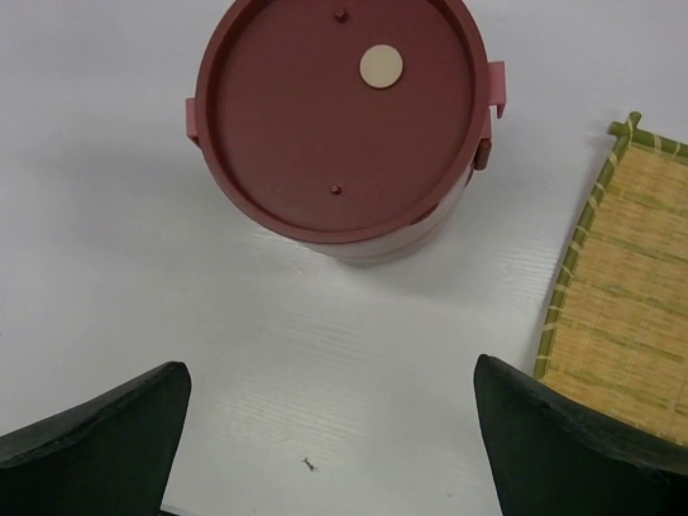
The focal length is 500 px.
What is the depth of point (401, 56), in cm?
24.3
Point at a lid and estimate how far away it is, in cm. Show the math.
Position in the image: (340, 110)
Endpoints: (196, 122), (483, 122)
Span in the image = 483 − 196 = 287 px
Physical span ≈ 14.2 cm
Distance = focal length × physical span / span in the image = 500 × 14.2 / 287 = 24.7 cm
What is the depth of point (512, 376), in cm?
12.5
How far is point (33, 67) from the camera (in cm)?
45.5
